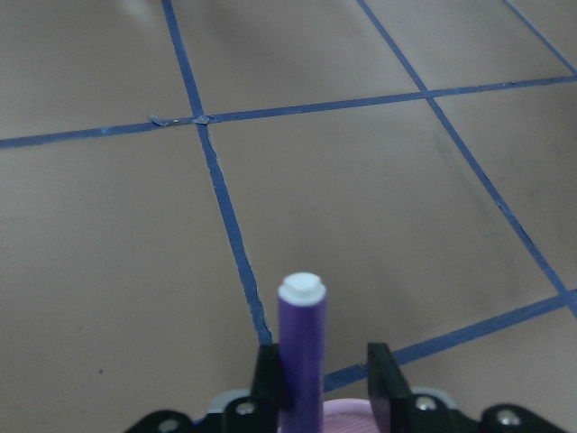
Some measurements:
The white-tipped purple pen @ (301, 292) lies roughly 4.7 cm from the fingertips.
